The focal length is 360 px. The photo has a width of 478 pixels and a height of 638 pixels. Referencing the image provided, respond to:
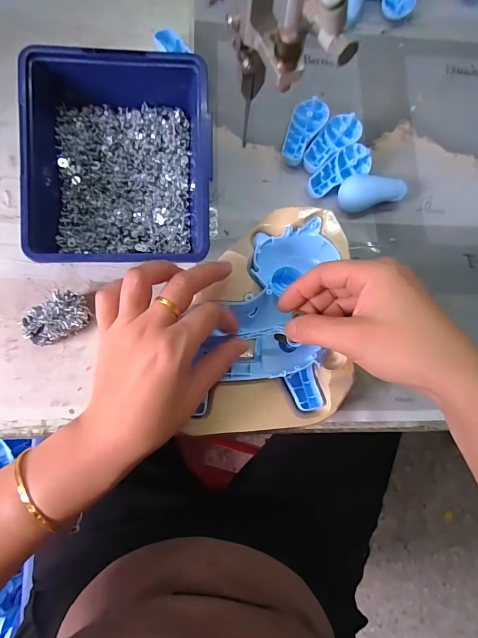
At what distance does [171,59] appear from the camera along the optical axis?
293 millimetres

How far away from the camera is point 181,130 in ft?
1.074

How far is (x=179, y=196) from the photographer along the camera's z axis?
0.330m

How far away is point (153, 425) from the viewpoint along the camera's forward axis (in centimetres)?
22.8

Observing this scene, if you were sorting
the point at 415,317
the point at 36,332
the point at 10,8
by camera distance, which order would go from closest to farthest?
the point at 415,317
the point at 36,332
the point at 10,8

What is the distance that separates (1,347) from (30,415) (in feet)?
0.216

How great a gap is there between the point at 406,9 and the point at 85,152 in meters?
0.376

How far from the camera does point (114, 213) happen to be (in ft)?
1.066

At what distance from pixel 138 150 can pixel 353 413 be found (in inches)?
12.12

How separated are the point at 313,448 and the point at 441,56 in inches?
19.13

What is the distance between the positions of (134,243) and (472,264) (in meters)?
0.333

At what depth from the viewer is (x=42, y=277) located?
329 mm

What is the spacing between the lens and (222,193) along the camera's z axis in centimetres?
36.4

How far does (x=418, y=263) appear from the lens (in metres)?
0.368

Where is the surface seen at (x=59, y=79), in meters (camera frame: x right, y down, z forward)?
(-0.148, -0.197, 0.305)

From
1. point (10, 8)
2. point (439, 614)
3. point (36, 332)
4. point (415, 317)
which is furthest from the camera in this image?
point (439, 614)

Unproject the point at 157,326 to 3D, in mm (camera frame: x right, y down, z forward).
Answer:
(-52, 5, 228)

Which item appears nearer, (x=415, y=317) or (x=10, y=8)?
(x=415, y=317)

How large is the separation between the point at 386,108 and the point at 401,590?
1.149 metres

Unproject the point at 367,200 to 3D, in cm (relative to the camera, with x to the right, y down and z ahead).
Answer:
(12.4, -11.4, 36.2)

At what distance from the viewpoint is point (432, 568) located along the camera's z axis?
989 mm

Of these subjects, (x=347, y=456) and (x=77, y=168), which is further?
(x=347, y=456)
